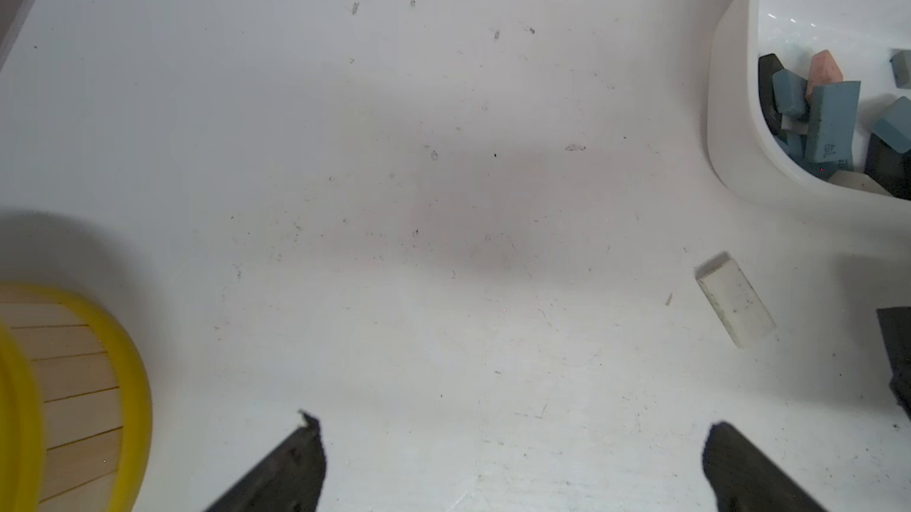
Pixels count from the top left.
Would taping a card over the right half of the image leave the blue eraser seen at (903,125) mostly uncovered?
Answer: No
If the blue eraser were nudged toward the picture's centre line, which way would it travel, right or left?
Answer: Left
